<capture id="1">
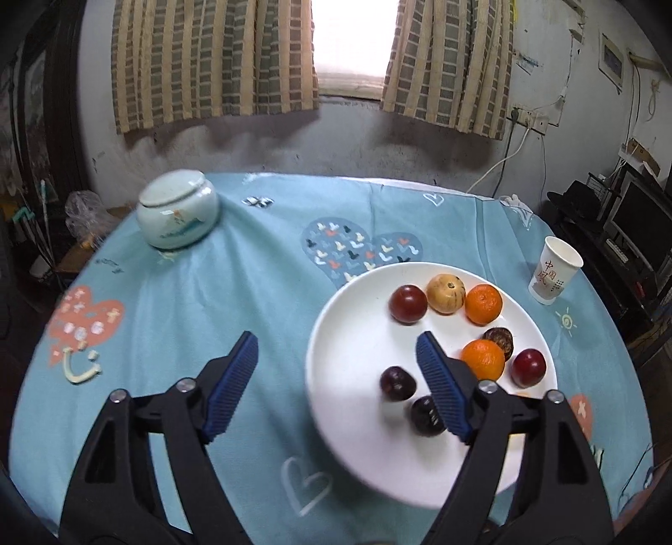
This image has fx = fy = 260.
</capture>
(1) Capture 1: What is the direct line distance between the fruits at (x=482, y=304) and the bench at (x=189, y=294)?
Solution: 33.2 centimetres.
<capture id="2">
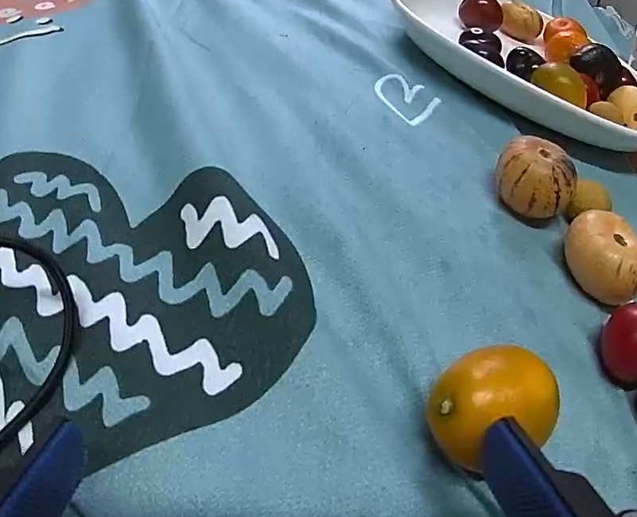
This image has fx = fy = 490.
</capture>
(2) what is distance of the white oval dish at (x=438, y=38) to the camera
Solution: 28.0 centimetres.
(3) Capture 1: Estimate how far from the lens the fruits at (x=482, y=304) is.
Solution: 24.4 centimetres.
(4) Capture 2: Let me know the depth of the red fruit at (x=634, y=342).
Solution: 15.9 centimetres.
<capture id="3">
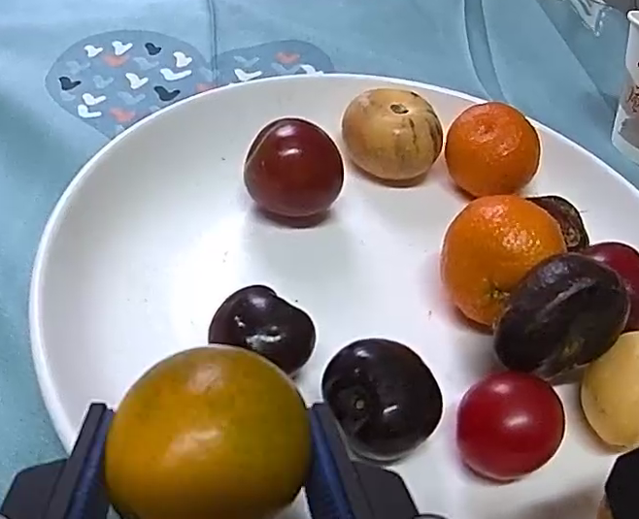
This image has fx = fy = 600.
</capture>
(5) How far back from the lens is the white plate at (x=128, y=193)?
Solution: 21.7 centimetres.
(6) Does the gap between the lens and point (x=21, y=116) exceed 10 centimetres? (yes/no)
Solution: Yes.
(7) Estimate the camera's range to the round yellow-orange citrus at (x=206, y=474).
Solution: 9.1 centimetres.
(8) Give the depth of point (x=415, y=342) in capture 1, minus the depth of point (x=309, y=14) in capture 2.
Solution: -10.7 centimetres.
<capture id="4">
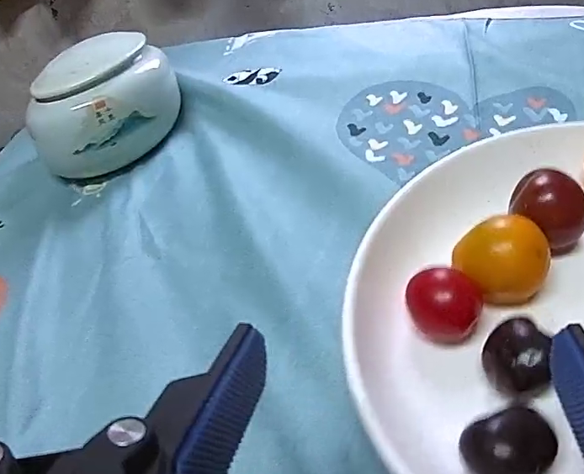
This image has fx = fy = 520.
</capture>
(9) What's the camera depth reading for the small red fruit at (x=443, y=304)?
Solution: 19.6 centimetres.
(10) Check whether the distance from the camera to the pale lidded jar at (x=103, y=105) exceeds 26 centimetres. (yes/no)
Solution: Yes.
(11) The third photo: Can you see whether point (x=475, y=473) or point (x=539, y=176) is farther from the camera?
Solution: Point (x=539, y=176).
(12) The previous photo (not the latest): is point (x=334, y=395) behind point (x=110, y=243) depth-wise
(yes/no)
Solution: No.
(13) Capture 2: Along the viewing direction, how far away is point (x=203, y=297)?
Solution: 15.9 centimetres.
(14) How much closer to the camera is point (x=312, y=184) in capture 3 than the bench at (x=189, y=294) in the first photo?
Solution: 4.3 centimetres.
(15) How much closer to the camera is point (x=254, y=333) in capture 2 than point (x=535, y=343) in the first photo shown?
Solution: 6.1 centimetres.
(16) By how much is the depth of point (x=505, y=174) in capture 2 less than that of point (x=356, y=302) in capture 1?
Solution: 3.5 centimetres.
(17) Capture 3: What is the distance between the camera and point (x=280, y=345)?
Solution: 17.1 centimetres.
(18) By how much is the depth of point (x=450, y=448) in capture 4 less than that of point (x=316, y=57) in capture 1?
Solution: 50.7 centimetres.
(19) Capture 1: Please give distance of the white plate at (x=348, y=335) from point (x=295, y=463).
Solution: 12.8 centimetres.
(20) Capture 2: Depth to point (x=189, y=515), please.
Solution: 11.2 centimetres.
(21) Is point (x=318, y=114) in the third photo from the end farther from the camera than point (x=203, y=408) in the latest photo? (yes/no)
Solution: Yes.
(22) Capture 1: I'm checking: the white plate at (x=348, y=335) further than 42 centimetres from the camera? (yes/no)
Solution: No.
